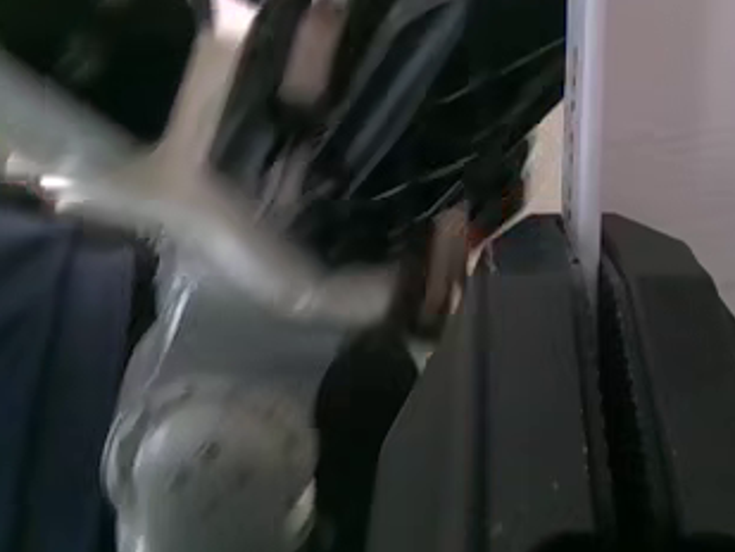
I want to know how far the spot at [193, 355] is from the camera. Report lengths in cm. Round it. Just the number.
26
I want to know how far the spot at [638, 258] is from the camera. Report lengths in cm. Round it. Just the number.
8
I want to know how far the spot at [400, 493] is from the camera. Report lengths in cm. Round it. Just the number.
6
I want to know how far the spot at [77, 174] is from the camera. Report lengths in cm. Round it. Just the number.
18
I want to know how far the spot at [631, 224] is from the camera. Report lengths in cm. Round it. Just the number.
9
I want to know how far the spot at [177, 96] is from the camera. Report lengths in cm. Round it. Just the number.
18
